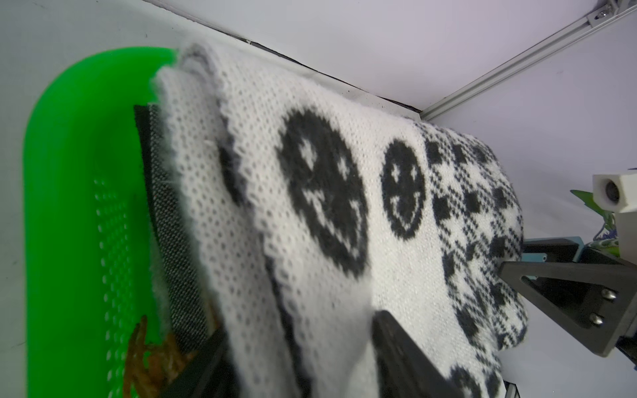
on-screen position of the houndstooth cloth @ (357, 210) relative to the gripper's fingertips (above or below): Above.
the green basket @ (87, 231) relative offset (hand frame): Left 10.3 centimetres, then up 2.9 centimetres, then forward 2.1 centimetres.
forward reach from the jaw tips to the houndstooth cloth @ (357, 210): 2.0 centimetres.
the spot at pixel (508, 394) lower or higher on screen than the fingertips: Lower.
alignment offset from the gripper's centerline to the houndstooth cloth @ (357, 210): Right 1.8 centimetres, then up 4.0 centimetres.
